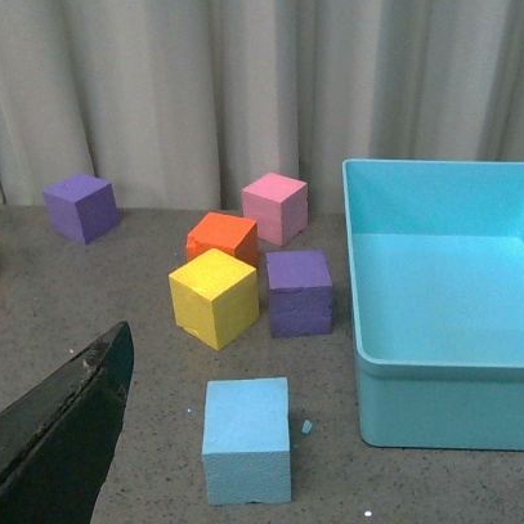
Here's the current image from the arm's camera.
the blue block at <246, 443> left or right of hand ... left
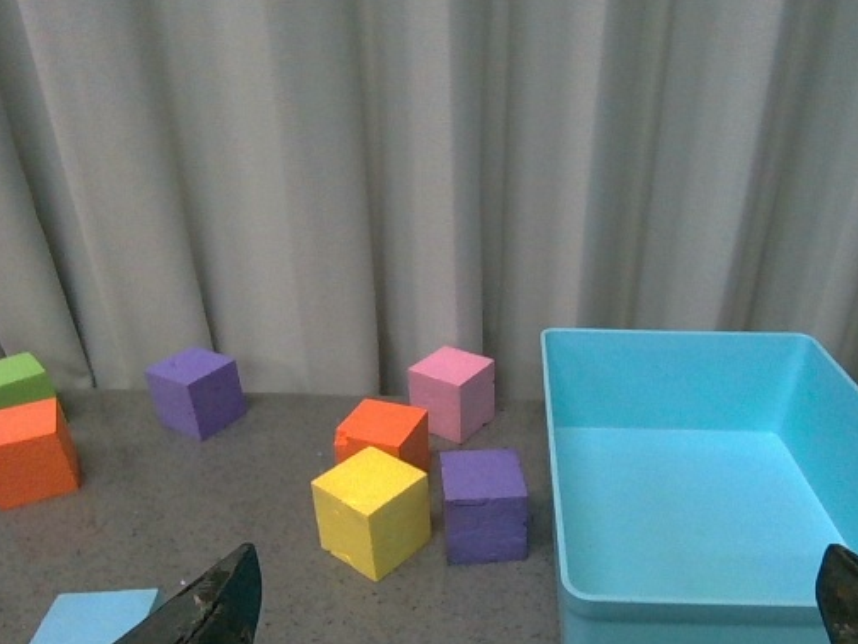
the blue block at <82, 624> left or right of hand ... left
